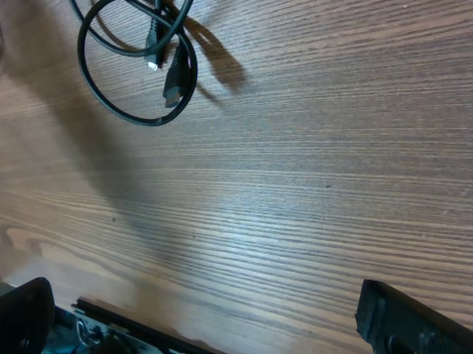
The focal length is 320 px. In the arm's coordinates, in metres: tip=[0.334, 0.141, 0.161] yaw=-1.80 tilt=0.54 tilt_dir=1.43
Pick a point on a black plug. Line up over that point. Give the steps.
Black plug: pixel (177, 77)
Going straight down, the gripper lands at: (337, 132)
Gap right in the picture ≈ -0.107 m
Gap up in the picture ≈ 0.032 m
Picture right, in the arm's axes = (cos(yaw), sin(yaw)) = (cos(-1.80), sin(-1.80)) = (-0.227, -0.974)
Picture up, in the arm's axes = (-sin(yaw), cos(yaw)) = (0.974, -0.227)
Move = gap right × picture right + gap up × picture up = -0.107 × (-0.227, -0.974) + 0.032 × (0.974, -0.227) = (0.055, 0.097) m
New position = tip + move = (0.334, 0.141) + (0.055, 0.097) = (0.389, 0.238) m
Length of the move = √(0.055² + 0.097²) = 0.112 m
Lined up to begin with (within 0.02 m)? 0.112 ≥ 0.02, so no
